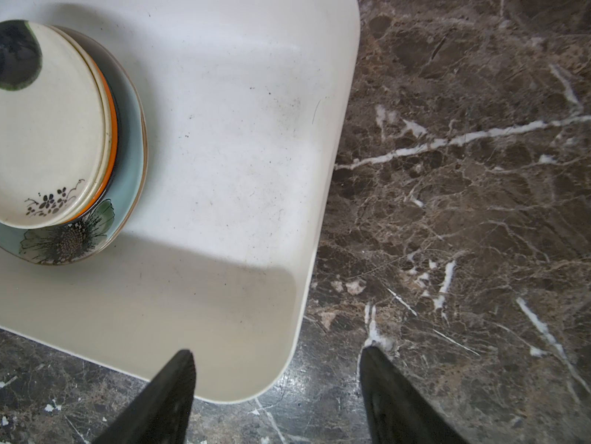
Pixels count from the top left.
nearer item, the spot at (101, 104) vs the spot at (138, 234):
the spot at (101, 104)
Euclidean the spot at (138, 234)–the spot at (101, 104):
10.6 centimetres
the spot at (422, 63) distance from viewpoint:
20.4 centimetres
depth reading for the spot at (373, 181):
21.1 centimetres
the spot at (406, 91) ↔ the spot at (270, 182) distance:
12.9 centimetres
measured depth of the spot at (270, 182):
21.5 centimetres
